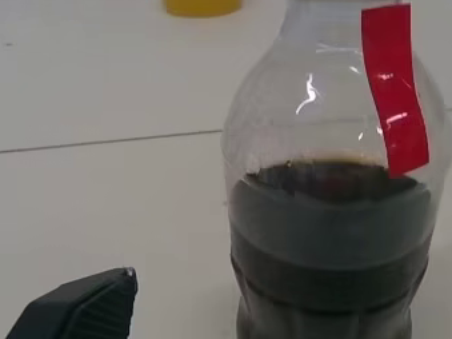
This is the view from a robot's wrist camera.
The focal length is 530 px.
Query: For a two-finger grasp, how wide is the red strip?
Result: Close to 1.0 cm.
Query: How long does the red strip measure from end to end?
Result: It comes to about 3.8 cm.
